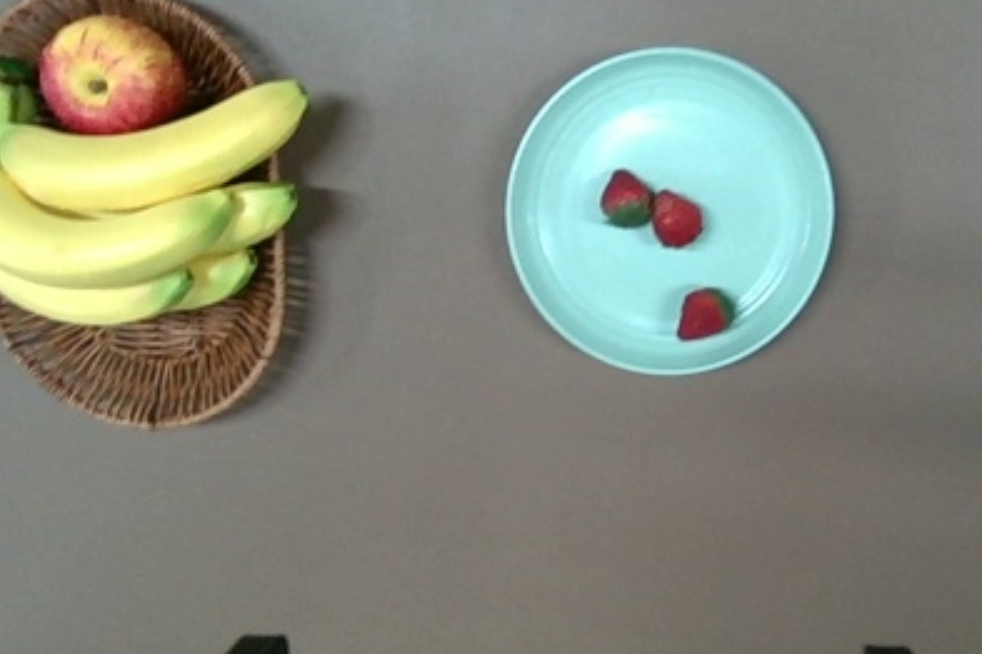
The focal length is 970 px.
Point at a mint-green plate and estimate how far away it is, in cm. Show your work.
Location: (688, 118)
Edge pixels: (505, 210), (833, 210)
Apparent size = 833 − 505 = 328 px
Physical size ≈ 19.9 cm
Distance from the camera = focal length × physical size ÷ apparent size = 970 × 19.9 ÷ 328 = 58.9 cm
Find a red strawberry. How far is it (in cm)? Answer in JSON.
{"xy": [710, 310], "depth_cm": 59.7}
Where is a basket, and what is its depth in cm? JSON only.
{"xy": [176, 368], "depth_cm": 64.7}
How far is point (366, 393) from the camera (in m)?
0.655
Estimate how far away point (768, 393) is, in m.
0.638
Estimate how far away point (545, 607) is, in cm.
68.5
